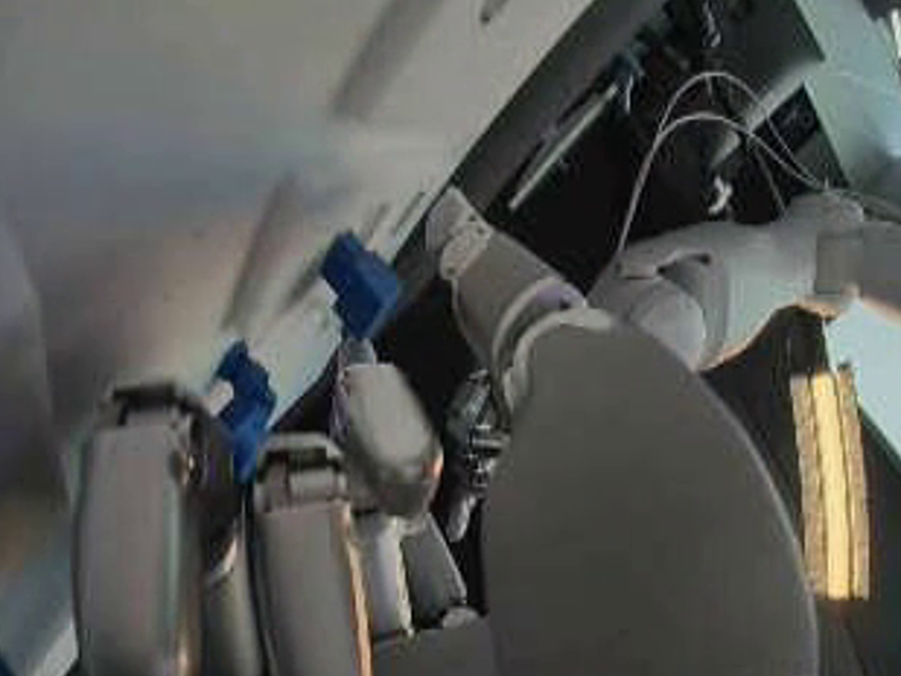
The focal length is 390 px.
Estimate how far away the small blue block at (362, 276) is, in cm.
12.2
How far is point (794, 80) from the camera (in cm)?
85.7
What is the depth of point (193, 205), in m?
0.063
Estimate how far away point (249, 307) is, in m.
0.106
